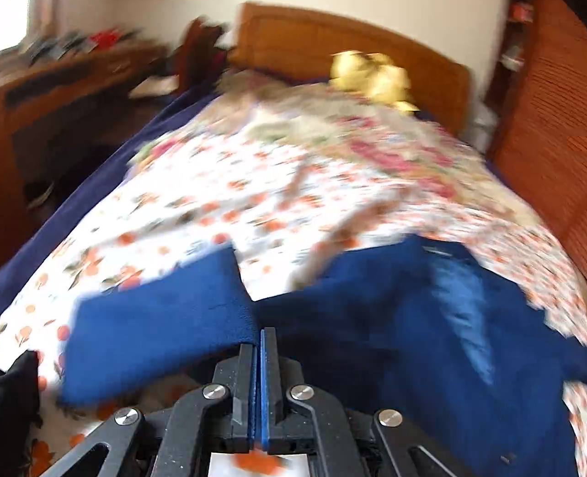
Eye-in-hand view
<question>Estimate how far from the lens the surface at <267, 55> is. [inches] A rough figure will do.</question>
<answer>50 in</answer>
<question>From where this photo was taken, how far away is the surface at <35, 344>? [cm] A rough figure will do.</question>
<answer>17 cm</answer>
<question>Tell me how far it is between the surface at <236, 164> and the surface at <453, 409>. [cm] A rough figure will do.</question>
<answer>51 cm</answer>
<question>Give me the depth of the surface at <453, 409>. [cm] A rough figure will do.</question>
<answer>22 cm</answer>
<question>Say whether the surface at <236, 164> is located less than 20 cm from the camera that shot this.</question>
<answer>No</answer>
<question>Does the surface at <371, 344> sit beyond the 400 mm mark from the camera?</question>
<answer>No</answer>
